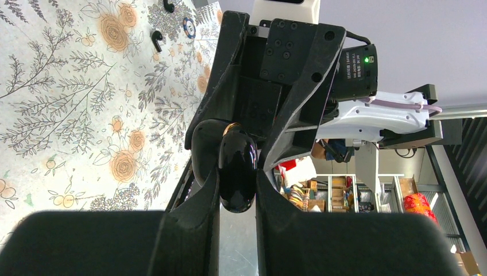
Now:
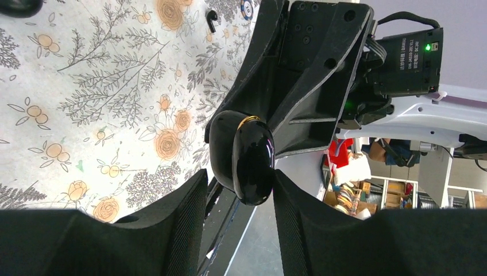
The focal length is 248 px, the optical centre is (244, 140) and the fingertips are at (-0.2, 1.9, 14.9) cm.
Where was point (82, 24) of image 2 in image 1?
[20, 49]
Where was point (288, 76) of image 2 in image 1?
[249, 83]
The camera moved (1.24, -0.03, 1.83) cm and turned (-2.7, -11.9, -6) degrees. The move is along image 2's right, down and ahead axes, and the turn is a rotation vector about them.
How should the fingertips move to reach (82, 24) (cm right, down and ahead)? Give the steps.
In image 1: (20, 49)
Lens distortion: small
With the camera's turn undone = (20, 49) rotated by (2.7, 11.9, 6) degrees = (106, 32)
Shift in x = 106 - 82 = 24 px
Pixels from centre = 106 - 244 = -138 px
Depth = (focal length × move right - pixels from centre × move ahead) / shift = (248 × 1.24 - (-138) × 1.83) / 24 = (307.52 - (-252.54)) / 24 = 560.06 / 24 = 23.3 cm
Right of the camera ≈ -15.5 cm
Down from the camera ≈ -11.1 cm
From the fingertips = (right, down, depth) - fingertips = (-15.5, -11.1, 23.3) - (-0.2, 1.9, 14.9) = (-15.3, -13.0, 8.4) cm
Is that point where the fingertips would close? no
